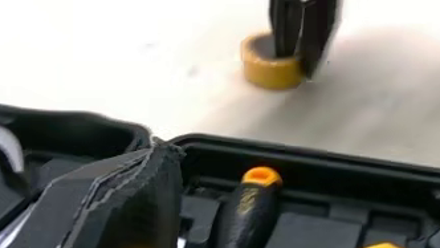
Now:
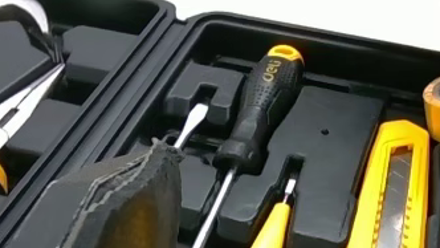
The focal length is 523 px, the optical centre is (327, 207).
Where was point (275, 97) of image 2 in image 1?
[251, 230]
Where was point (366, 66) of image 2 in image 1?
[337, 183]
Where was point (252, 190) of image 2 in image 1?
out of view
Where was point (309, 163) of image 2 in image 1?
out of view
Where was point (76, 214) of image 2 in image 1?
on the gripper
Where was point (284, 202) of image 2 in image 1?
out of view
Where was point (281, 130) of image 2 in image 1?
out of view
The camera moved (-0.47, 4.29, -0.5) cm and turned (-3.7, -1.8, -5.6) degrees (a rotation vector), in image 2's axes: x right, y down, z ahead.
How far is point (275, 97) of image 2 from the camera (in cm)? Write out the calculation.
In image 1: (251, 230)
Lens distortion: small
With the camera's turn undone = (251, 230) rotated by (3.7, 1.8, 5.6) degrees = (267, 190)
Parallax in y = 190 - 97 = 93 px
Pixels from centre = 190 - 207 = -17 px
Depth = (focal length * move down - pixels from centre * move ahead) / parallax = (523 * 4.29 - (-17) * (-0.5)) / 93 = (2243.67 - 8.5) / 93 = 2235.17 / 93 = 24.0 cm
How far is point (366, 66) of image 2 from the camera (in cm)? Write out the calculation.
In image 1: (337, 183)
Lens distortion: small
With the camera's turn undone = (337, 183) rotated by (3.7, 1.8, 5.6) degrees = (357, 151)
Parallax in y = 151 - 66 = 85 px
Pixels from centre = 151 - 207 = -56 px
Depth = (focal length * move down - pixels from centre * move ahead) / parallax = (523 * 4.29 - (-56) * (-0.5)) / 85 = (2243.67 - 28) / 85 = 2215.67 / 85 = 26.1 cm
